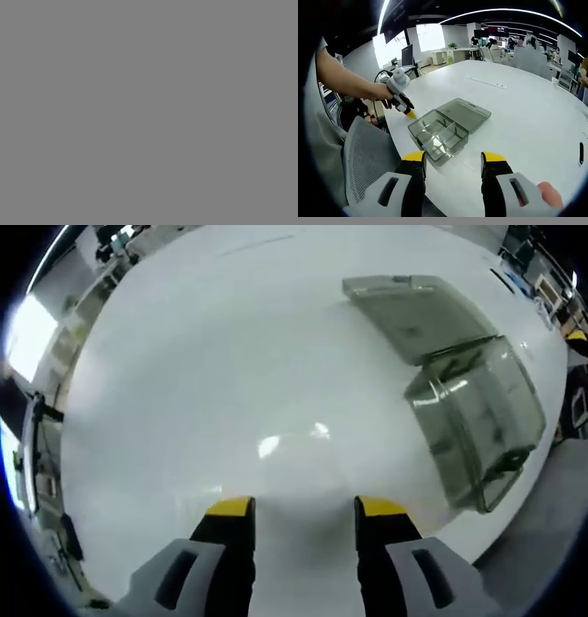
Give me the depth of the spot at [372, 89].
Roughly 232mm.
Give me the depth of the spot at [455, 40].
Roughly 4678mm.
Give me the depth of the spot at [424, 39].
Roughly 3760mm.
